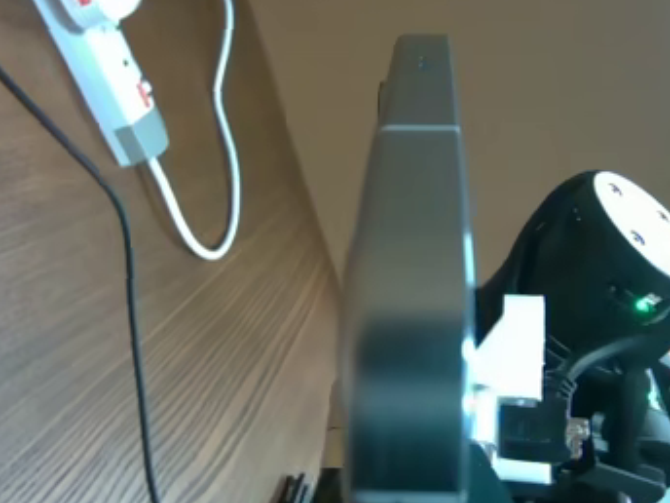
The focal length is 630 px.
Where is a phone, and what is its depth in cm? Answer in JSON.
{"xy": [409, 295], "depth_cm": 5.7}
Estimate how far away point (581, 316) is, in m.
0.228
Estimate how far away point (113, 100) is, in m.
0.452
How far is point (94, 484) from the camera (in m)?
0.376
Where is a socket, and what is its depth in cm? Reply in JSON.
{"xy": [80, 2], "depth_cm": 40.4}
